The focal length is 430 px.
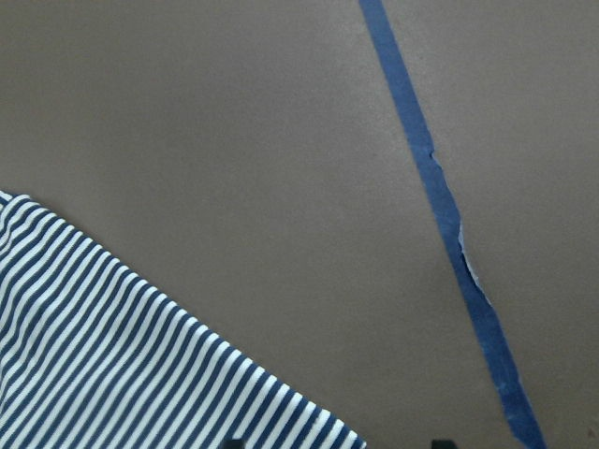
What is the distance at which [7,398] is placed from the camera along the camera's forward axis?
201mm

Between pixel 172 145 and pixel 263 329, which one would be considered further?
pixel 172 145

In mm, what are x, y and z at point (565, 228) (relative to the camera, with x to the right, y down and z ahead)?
(106, 2, 173)

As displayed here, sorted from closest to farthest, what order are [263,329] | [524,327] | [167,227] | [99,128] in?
[524,327]
[263,329]
[167,227]
[99,128]

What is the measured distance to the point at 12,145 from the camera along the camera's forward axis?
9.51 inches

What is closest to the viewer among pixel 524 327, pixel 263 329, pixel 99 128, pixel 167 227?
pixel 524 327

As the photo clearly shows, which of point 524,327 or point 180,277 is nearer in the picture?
point 524,327

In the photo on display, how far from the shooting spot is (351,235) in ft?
0.627

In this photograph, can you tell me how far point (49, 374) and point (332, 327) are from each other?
135 mm

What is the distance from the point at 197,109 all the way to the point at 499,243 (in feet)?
0.511

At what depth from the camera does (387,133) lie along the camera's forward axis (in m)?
0.198

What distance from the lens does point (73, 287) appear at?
20.9cm

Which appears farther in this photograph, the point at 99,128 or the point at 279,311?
the point at 99,128

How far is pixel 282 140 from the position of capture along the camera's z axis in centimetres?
20.8

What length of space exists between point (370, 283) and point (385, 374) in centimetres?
3.7

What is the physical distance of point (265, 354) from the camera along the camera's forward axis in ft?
0.617

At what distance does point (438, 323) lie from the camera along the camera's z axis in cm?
17.6

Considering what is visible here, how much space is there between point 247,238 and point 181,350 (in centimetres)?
5.8

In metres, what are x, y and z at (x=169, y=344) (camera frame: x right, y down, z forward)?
(-0.059, 0.055, 0.196)

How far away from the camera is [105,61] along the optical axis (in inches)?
9.46

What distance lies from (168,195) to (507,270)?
15.8 cm

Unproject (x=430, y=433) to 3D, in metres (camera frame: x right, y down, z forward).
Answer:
(0.051, 0.082, 0.168)

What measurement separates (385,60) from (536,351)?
0.466 ft
